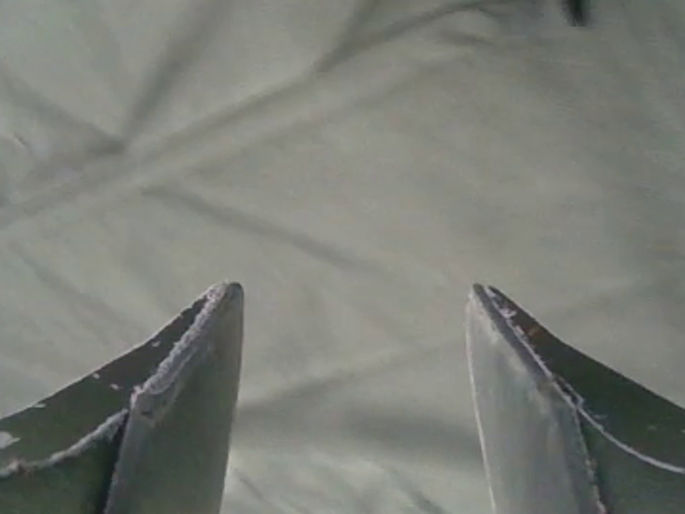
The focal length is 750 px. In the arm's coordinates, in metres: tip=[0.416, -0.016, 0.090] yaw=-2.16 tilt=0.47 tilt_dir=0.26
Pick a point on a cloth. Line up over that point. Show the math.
Cloth: pixel (316, 23)
Going straight down, the gripper lands at: (453, 130)
Error right in the image: about -0.040 m
Error up in the image: about 0.027 m
Image right, in the arm's axes = (cos(yaw), sin(yaw)) = (cos(-2.16), sin(-2.16)) = (-0.556, -0.831)
Image up, in the arm's axes = (-sin(yaw), cos(yaw)) = (0.831, -0.556)
Move = error right * image right + error up * image up = -0.040 * (-0.556, -0.831) + 0.027 * (0.831, -0.556) = (0.045, 0.018) m
New position = tip + move = (0.416, -0.016) + (0.045, 0.018) = (0.461, 0.002) m
Length of the move = sqrt(0.045^2 + 0.018^2) = 0.048 m
Lined up before the move (within 0.02 m)? 0.048 >= 0.02, so no
